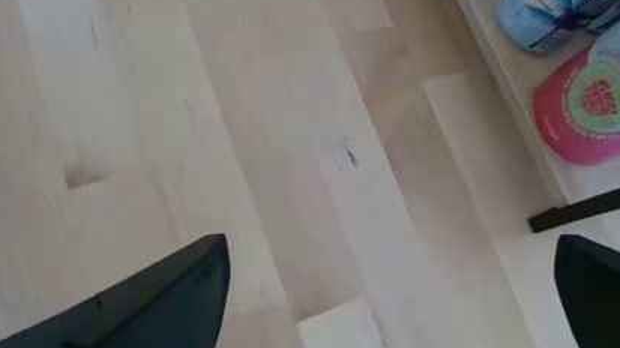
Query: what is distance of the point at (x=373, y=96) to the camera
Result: around 0.335m
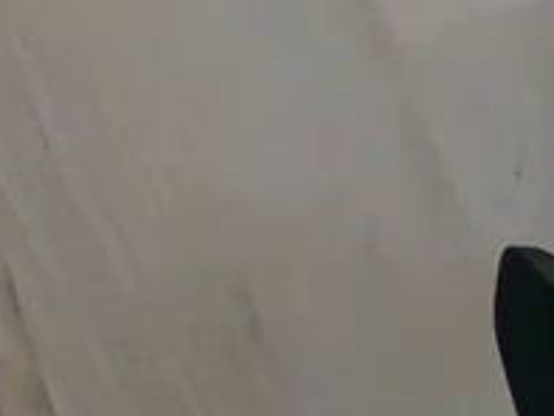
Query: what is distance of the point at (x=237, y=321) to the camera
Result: around 0.193m
